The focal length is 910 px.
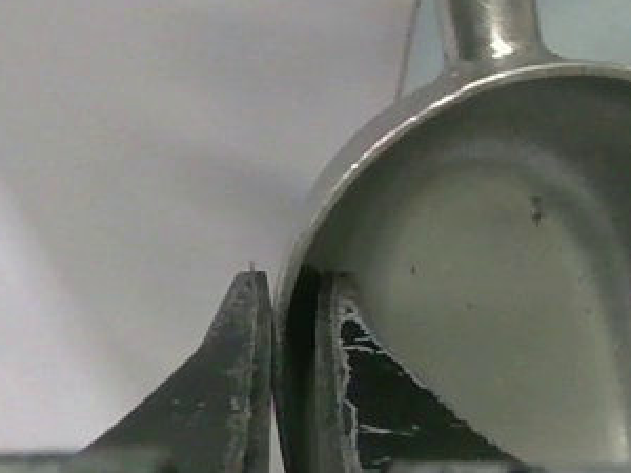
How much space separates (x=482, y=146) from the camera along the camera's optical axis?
153 mm

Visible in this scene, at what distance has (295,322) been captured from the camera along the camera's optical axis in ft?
0.382

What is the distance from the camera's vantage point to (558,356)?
175 millimetres

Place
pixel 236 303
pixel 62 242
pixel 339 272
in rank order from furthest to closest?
pixel 62 242 → pixel 339 272 → pixel 236 303

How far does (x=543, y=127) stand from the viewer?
150mm

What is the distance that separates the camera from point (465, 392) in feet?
0.557

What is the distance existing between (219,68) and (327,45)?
129mm

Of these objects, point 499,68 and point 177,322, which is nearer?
point 499,68

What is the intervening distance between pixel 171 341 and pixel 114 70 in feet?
0.788

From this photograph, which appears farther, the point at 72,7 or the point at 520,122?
the point at 72,7

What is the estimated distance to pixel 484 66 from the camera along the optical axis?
13.7 cm

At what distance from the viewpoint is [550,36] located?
0.774 m

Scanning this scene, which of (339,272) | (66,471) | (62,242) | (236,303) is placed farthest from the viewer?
(62,242)

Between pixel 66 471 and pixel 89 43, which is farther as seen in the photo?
pixel 89 43

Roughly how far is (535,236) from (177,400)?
93 mm

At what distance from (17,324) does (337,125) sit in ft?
1.203

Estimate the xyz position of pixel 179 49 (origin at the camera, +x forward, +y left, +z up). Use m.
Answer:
(0.816, 0.124, 0.171)

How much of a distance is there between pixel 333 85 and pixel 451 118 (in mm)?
777

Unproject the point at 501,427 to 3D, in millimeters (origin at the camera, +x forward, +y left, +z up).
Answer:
(174, -35, -36)

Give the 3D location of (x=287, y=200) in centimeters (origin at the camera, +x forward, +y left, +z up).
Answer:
(86.8, 2.7, 3.5)

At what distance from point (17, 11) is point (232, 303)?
26.92 inches

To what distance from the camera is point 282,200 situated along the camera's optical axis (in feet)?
2.834

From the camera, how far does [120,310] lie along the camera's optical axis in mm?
767
